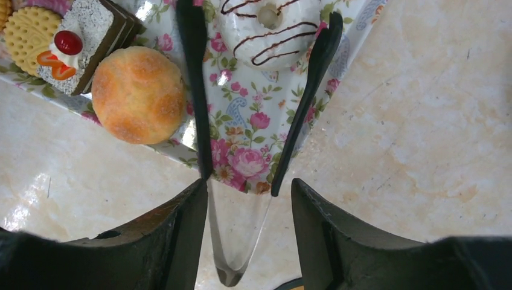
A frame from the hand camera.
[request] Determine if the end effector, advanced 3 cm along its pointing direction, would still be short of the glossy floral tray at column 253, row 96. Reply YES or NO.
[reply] YES.
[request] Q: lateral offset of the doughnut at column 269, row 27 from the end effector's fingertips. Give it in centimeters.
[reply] Just about 1.3 cm right.
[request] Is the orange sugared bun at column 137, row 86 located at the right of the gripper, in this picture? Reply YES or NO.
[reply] NO.
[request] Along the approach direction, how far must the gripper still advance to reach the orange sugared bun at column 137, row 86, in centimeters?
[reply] Close to 5.8 cm.
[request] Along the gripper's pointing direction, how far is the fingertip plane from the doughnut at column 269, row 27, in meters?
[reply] Close to 0.083 m.
